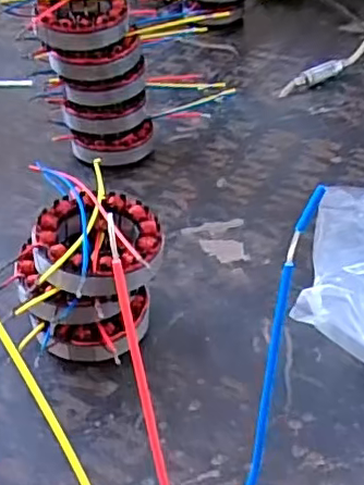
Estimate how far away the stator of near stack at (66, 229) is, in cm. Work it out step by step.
Opposite edges: (29, 241), (164, 241)
Physical size ≈ 9.2 cm
Size in pixels = 164 − 29 = 135 px
Focal length ≈ 620 px
Distance = focal length × physical size / size in pixels = 620 × 9.2 / 135 = 42.3 cm
